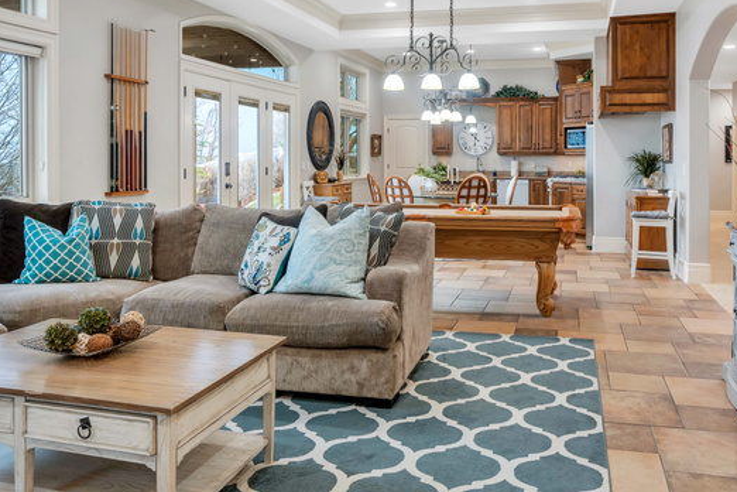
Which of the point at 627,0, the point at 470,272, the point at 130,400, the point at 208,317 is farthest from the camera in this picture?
the point at 470,272

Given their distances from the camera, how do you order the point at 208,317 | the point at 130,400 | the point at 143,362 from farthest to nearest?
the point at 208,317, the point at 143,362, the point at 130,400

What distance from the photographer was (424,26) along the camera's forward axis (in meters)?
7.94

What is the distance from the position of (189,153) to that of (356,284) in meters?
3.59

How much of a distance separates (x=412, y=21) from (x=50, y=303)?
16.4 ft

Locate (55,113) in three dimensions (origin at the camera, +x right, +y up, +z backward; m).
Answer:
(-2.22, 0.96, -4.79)

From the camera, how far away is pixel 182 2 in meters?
6.09

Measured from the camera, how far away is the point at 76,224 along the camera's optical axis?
4.07 m

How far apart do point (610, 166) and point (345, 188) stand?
12.1 feet

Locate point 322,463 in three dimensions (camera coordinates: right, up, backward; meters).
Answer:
(-0.17, -0.83, -2.66)

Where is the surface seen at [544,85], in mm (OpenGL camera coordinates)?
(3115, 2842, -11295)

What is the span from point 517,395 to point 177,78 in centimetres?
436

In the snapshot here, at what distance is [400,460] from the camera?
2.68m

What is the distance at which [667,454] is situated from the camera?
267cm

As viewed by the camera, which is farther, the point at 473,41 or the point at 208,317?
the point at 473,41

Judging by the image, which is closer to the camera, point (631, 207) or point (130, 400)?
point (130, 400)

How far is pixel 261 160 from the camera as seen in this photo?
7859 mm

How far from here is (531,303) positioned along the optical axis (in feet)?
18.1

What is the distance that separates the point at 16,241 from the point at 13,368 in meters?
2.00

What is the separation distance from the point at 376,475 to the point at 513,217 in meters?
2.77

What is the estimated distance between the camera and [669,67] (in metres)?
6.51

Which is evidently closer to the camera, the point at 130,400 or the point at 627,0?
the point at 130,400

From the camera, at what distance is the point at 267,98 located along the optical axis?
25.6 ft
